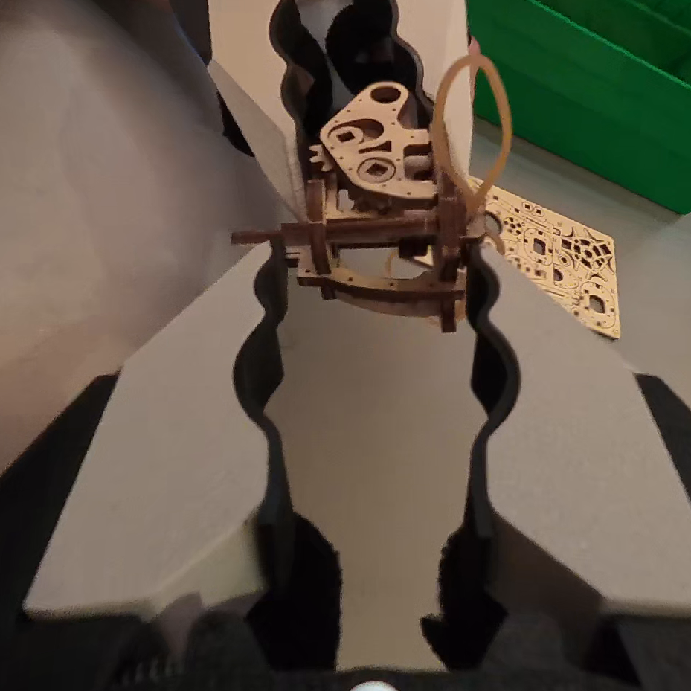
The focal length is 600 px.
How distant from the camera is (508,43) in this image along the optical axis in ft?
1.252

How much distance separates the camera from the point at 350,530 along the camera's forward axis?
28.5 centimetres

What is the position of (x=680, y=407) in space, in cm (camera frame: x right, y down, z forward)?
(4.9, 0.9, 8.4)

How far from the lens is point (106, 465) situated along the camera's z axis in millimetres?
81

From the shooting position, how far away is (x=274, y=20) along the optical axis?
17.9 cm

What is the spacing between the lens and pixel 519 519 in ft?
0.232

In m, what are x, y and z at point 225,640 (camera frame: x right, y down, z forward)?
(-0.011, 0.028, 0.061)

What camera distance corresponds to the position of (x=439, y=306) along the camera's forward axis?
143 millimetres

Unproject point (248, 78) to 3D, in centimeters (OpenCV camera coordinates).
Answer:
(-2.7, -7.8, 17.0)

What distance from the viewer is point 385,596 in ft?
0.910

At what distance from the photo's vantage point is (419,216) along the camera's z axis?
13.2 cm

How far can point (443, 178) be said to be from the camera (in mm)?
131
